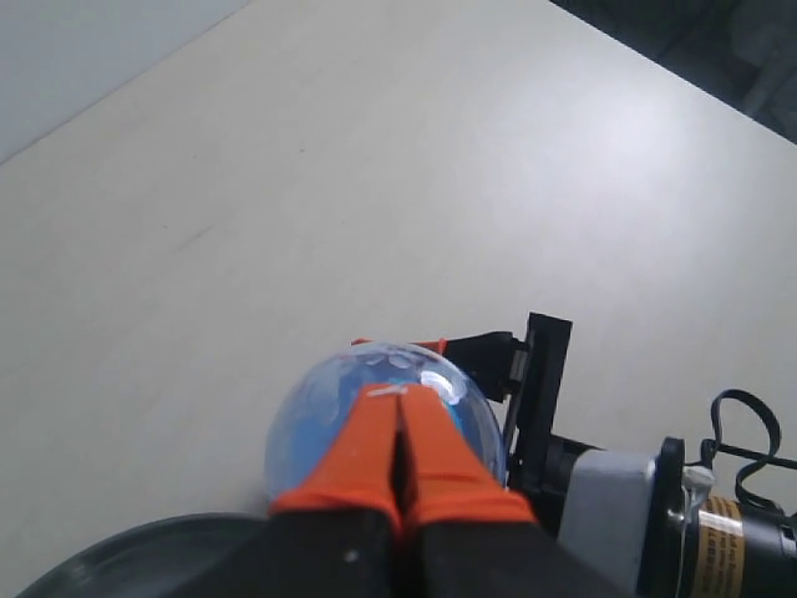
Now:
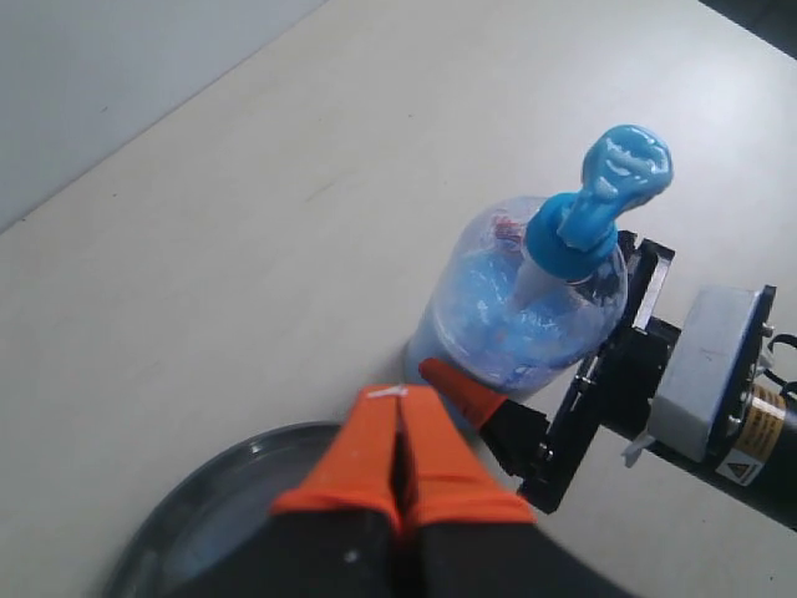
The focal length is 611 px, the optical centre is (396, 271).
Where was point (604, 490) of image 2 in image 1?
hidden
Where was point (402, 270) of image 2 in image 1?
[301, 313]
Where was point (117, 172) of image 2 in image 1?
out of view
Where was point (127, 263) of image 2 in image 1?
out of view
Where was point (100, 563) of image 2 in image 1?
out of view
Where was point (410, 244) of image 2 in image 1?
[309, 283]
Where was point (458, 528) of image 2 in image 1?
on the gripper
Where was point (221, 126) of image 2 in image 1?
[85, 156]
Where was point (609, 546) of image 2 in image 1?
out of view
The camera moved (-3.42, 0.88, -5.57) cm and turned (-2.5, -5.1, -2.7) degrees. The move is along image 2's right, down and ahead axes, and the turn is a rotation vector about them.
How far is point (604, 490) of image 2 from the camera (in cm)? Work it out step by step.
In image 1: hidden, so can't triangulate
Depth by eye ≈ 43.2 cm
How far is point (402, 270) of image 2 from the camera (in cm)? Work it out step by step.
In image 1: (301, 313)
Lens distortion: small
With the camera's turn undone = (301, 313) rotated by (2.5, 5.1, 2.7) degrees = (355, 283)
Shift in x = 355 − 402 = -47 px
Pixels from centre = 355 − 396 = -41 px
Depth = (focal length × move right − pixels from centre × move ahead) ÷ shift = (611 × (-3.42) − (-41) × (-5.57)) ÷ (-47) = (-2089.62 − 228.37) ÷ (-47) = -2317.99 ÷ (-47) = 49.3 cm
